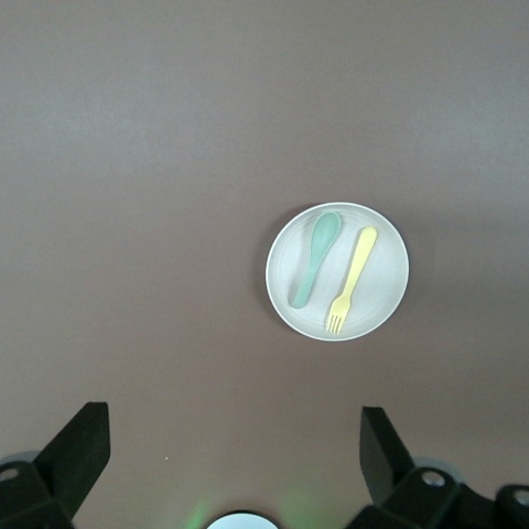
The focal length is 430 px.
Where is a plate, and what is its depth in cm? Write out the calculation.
Location: (380, 289)
Edges: (266, 272), (408, 272)
Size in pixels = 408 - 266 = 142 px
Real size ~ 20.1 cm
Depth = focal length * real size / size in pixels = 430 * 20.1 / 142 = 60.9 cm
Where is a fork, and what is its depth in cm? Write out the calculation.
Location: (341, 305)
Edges: (330, 332), (371, 227)
Size in pixels = sqrt((371 - 330)**2 + (332 - 227)**2) = 113 px
Real size ~ 16.2 cm
Depth = focal length * real size / size in pixels = 430 * 16.2 / 113 = 61.6 cm
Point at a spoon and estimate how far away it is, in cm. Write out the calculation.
Location: (326, 228)
Edges: (300, 307), (332, 212)
Size in pixels = sqrt((332 - 300)**2 + (307 - 212)**2) = 100 px
Real size ~ 14.3 cm
Depth = focal length * real size / size in pixels = 430 * 14.3 / 100 = 61.5 cm
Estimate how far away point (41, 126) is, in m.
0.564
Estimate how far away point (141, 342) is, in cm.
63.6
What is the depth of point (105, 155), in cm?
57.4
